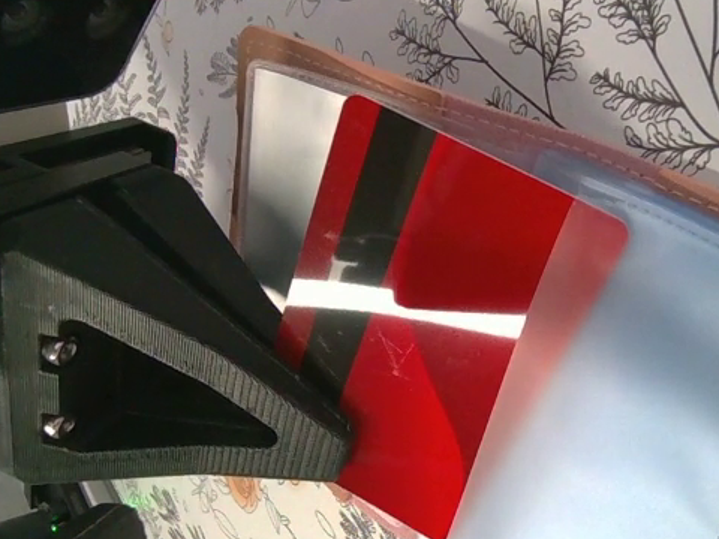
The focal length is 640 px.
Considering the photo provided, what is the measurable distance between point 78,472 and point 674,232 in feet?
0.442

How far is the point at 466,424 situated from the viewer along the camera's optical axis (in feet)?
0.409

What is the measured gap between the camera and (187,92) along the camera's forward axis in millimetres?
240

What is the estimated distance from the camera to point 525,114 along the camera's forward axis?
124 mm

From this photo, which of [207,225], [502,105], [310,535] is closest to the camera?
[502,105]

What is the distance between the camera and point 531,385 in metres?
0.113

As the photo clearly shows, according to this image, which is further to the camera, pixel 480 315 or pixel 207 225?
pixel 207 225

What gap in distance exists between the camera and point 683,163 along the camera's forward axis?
0.328 feet

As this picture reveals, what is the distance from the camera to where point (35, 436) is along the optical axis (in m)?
0.146

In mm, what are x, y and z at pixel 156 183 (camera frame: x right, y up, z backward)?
(-47, 20, -158)

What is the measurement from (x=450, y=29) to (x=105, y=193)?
84mm

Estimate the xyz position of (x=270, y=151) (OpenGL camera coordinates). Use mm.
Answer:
(-24, 33, -187)

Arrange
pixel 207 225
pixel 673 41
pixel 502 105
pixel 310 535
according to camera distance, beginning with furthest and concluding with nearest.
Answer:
pixel 310 535, pixel 207 225, pixel 502 105, pixel 673 41

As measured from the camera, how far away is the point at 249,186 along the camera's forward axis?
0.201 meters

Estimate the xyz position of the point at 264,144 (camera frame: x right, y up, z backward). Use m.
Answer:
(-0.026, 0.035, -0.188)

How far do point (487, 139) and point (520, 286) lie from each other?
2.9 centimetres

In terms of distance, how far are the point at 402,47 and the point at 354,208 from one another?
46 millimetres

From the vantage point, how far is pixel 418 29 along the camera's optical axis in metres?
0.145

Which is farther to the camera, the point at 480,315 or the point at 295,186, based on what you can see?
the point at 295,186

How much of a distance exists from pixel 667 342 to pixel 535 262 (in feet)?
0.083

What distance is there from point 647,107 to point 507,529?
0.083 meters

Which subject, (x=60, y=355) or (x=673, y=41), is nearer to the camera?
(x=673, y=41)

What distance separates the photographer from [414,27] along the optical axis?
0.146 metres
